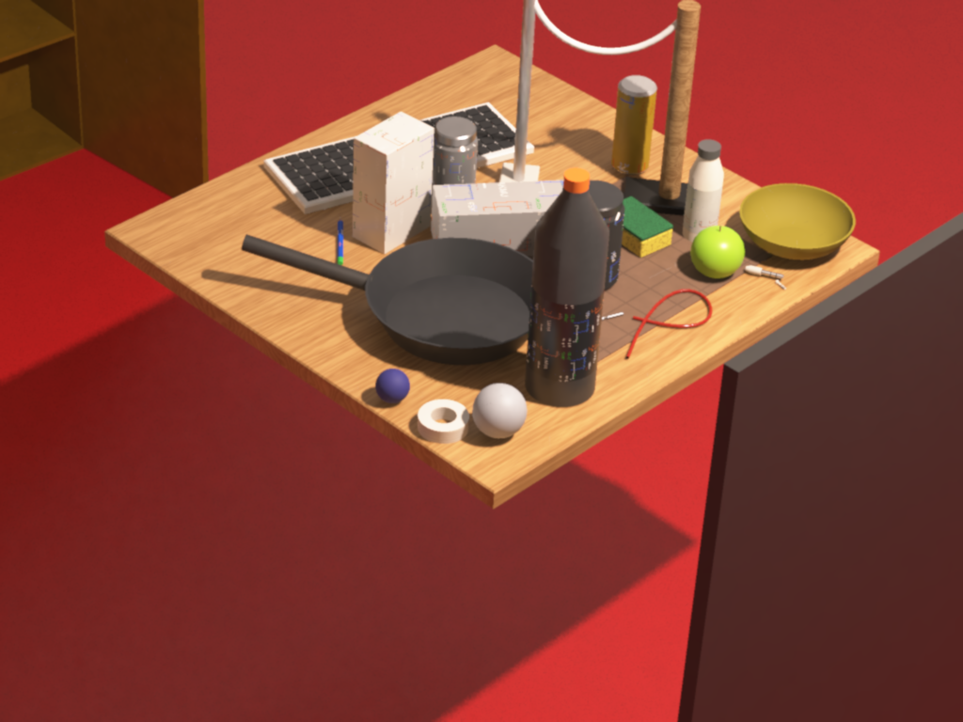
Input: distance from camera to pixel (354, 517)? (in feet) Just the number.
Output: 13.4
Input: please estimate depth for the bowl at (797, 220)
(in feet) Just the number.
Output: 11.2
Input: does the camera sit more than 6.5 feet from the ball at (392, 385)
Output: yes
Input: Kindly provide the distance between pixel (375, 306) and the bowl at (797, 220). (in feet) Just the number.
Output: 2.0
